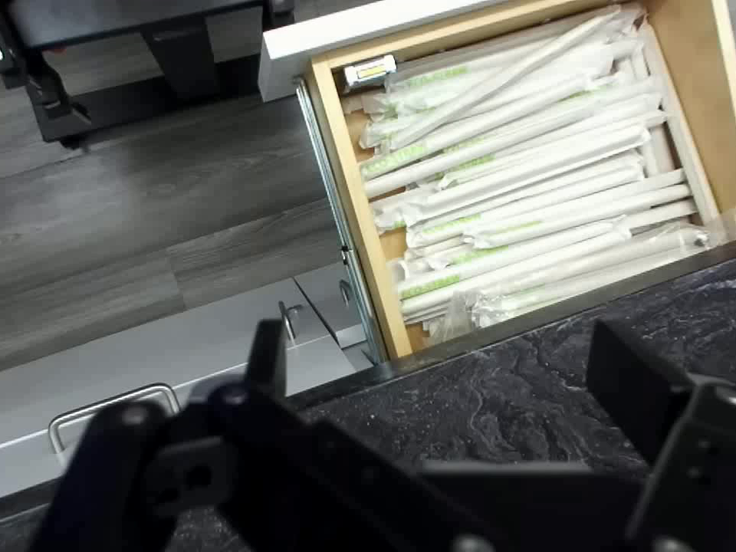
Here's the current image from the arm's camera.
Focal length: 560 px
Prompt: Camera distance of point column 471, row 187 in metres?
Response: Approximately 0.498 metres

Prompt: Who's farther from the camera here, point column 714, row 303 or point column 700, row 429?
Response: Point column 714, row 303

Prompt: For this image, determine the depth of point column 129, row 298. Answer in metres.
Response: Approximately 1.168 metres

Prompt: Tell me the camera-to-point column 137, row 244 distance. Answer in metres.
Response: Approximately 1.164 metres

